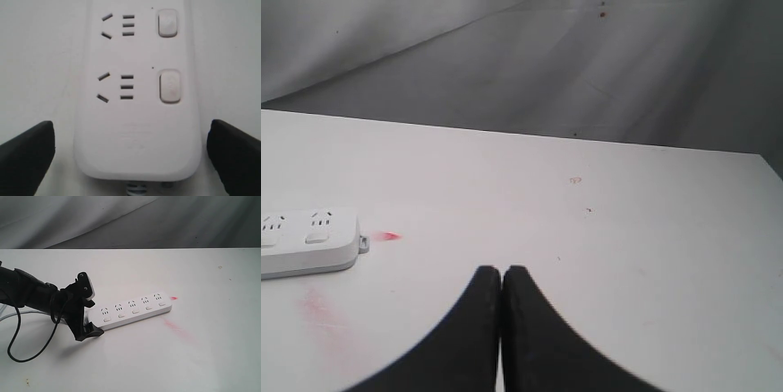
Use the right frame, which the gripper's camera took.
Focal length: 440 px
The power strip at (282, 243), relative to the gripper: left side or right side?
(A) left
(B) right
A
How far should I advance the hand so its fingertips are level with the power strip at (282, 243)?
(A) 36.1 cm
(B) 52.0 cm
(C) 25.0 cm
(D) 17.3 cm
C
